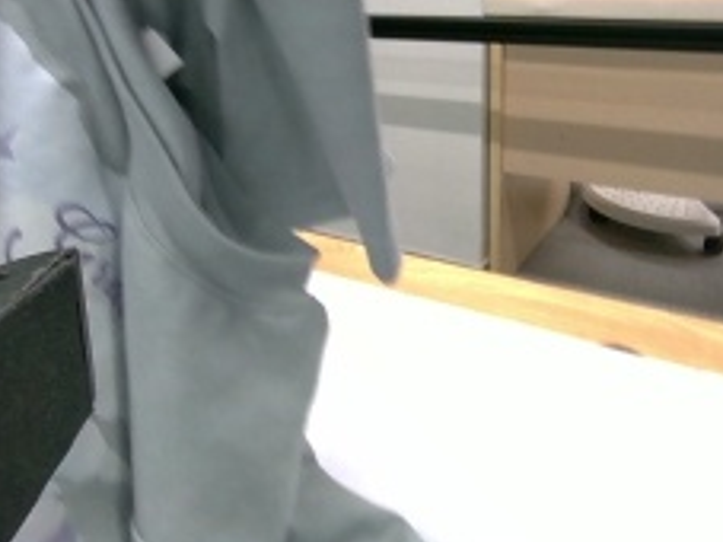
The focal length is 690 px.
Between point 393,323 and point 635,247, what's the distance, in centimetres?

Best guess: 159.8 cm.

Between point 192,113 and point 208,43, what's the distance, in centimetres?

Best guess: 2.6 cm.

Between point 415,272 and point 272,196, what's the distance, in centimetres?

Best guess: 35.9 cm.

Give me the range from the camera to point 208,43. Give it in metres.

Its depth is about 0.222 m.

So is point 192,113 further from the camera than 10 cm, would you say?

yes

